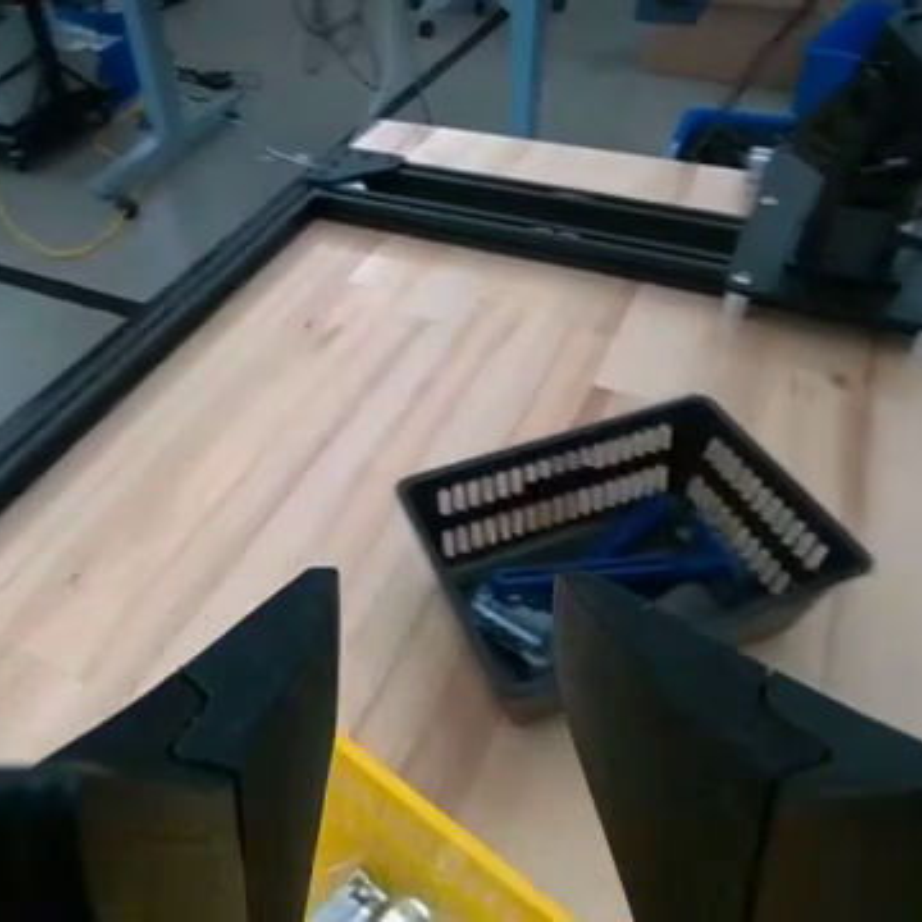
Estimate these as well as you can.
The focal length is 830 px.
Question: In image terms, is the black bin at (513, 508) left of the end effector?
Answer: No.

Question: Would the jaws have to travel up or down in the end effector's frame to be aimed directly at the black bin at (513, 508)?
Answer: down

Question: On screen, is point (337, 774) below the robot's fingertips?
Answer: Yes.

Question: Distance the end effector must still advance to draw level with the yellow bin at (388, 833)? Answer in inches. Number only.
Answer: 4.4

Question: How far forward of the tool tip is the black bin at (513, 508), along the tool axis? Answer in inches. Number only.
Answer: 10.0

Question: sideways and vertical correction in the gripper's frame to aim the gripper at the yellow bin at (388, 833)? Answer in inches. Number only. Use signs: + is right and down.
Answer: (-0.3, 5.7)

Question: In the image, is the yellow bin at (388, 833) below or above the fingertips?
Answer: Below.

